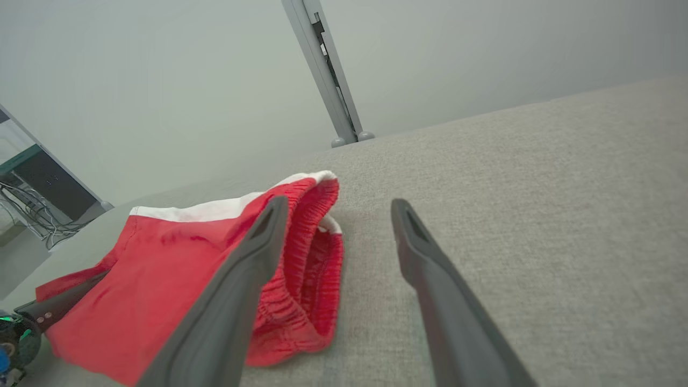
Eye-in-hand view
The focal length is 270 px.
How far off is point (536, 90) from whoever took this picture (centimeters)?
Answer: Looks like 50.0 cm.
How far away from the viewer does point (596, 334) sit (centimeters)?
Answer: Around 10.7 cm.
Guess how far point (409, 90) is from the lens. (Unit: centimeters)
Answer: Looks like 55.4 cm.
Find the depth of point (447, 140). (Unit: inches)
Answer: Maybe 10.8 in.
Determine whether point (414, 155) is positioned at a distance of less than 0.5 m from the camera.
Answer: Yes
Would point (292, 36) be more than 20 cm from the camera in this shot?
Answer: Yes
